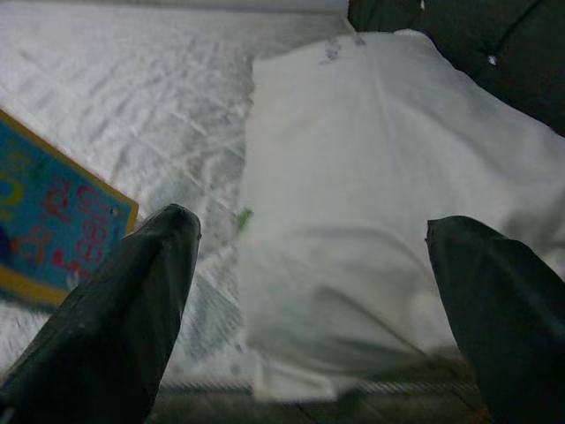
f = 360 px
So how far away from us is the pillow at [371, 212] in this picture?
28.6 centimetres
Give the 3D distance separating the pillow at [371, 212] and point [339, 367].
13.2 centimetres
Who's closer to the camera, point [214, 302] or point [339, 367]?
point [339, 367]
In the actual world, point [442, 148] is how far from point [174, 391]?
31.5 centimetres
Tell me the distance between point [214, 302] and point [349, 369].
15.6 centimetres
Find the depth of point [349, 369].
30.1 centimetres
